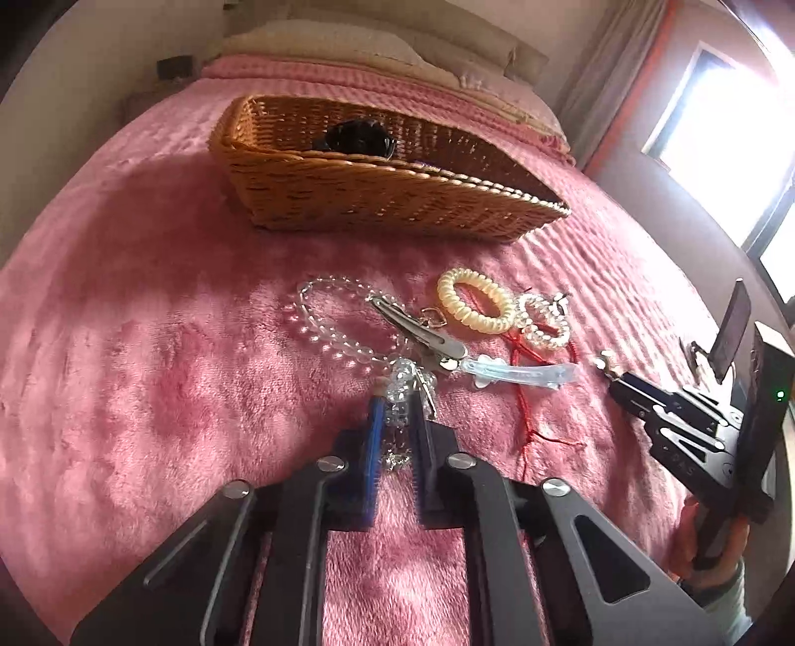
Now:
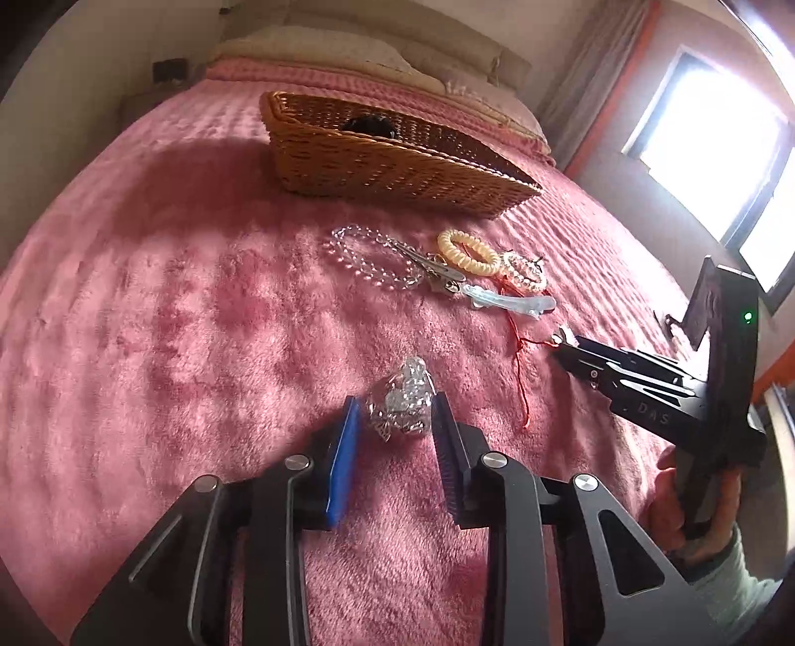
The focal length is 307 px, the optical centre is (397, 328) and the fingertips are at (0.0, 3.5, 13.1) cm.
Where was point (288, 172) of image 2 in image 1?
[250, 204]
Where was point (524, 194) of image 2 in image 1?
[548, 216]
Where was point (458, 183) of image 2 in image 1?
[466, 206]
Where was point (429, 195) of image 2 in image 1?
[431, 220]
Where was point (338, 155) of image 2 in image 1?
[303, 184]
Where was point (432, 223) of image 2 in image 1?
[434, 256]
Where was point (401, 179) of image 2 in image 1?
[394, 203]
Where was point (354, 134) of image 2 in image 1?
[321, 156]
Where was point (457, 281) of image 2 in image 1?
[455, 358]
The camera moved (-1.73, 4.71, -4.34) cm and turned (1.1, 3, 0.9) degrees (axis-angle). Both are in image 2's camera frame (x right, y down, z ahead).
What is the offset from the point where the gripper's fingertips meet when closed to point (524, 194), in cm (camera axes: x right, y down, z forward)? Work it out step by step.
In image 1: (548, 216)
Lens distortion: too large to triangulate
Depth by eye ≈ 27.3 cm
Right of the camera ≈ 13.1 cm
Down from the camera ≈ -13.8 cm
From the fingertips = (right, down, depth) - fingertips = (13.1, -13.8, 27.3) - (0.0, 3.5, 13.1) = (13.1, -17.3, 14.2) cm
Between the fingers? no
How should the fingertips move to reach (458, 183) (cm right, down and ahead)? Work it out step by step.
In image 1: (466, 206)
Lens distortion: too large to triangulate
Depth by eye ≈ 24.3 cm
Right of the camera ≈ 5.4 cm
Down from the camera ≈ -12.7 cm
From the fingertips = (right, down, depth) - fingertips = (5.4, -12.7, 24.3) - (0.0, 3.5, 13.1) = (5.4, -16.2, 11.2) cm
Between the fingers? no
